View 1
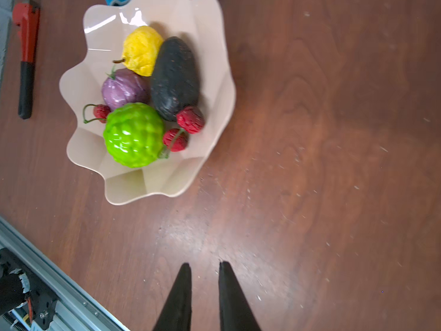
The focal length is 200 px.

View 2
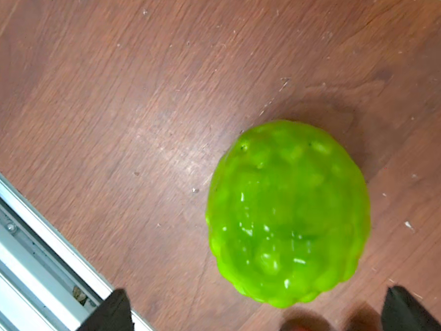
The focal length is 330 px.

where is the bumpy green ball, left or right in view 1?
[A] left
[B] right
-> [A] left
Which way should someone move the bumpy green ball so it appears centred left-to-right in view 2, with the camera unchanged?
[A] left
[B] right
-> [A] left
